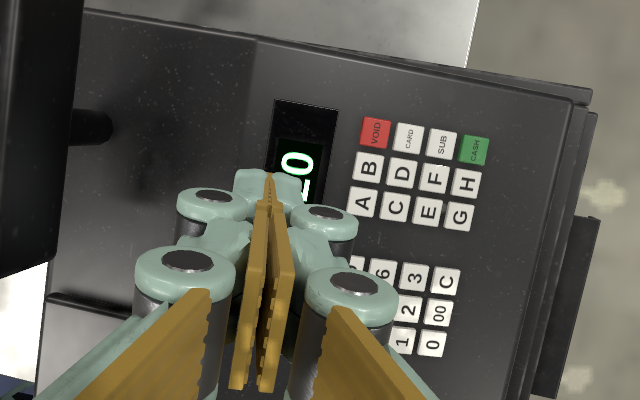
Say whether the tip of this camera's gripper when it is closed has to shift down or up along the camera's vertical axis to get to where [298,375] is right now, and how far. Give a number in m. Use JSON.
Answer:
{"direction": "down", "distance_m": 0.028}

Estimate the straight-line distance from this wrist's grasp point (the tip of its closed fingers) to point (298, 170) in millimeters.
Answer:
182

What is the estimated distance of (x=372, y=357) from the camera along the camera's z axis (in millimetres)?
100

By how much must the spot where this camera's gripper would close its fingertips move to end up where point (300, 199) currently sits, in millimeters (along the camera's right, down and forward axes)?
(14, -11, -11)

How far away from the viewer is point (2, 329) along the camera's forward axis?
642 mm

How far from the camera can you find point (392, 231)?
39.8 cm

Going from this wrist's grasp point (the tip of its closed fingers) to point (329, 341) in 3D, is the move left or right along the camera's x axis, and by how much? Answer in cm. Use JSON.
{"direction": "right", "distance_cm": 2.2}

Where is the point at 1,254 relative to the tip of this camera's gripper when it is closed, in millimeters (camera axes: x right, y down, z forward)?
(-143, 17, 92)

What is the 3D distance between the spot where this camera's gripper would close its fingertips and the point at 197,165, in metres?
0.192

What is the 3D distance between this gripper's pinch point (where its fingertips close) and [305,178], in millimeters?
183

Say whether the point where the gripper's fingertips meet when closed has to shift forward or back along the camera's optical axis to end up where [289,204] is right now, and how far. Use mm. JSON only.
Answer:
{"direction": "back", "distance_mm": 21}

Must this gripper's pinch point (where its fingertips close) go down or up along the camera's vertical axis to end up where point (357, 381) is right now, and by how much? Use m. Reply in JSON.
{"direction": "down", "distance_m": 0.023}

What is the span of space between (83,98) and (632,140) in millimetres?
1285

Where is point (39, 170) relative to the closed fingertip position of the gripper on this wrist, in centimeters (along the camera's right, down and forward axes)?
(-13.2, -2.7, 10.9)

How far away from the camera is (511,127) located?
1.309ft

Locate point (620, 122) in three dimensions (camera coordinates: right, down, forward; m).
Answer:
(0.696, -0.180, 1.313)

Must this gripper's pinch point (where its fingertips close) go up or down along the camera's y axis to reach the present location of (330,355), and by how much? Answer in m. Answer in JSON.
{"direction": "down", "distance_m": 0.021}

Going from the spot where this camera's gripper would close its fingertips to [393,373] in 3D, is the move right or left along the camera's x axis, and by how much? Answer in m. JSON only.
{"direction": "right", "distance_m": 0.033}

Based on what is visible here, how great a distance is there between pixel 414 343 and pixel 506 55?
1083mm

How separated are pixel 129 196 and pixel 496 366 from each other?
0.297 metres
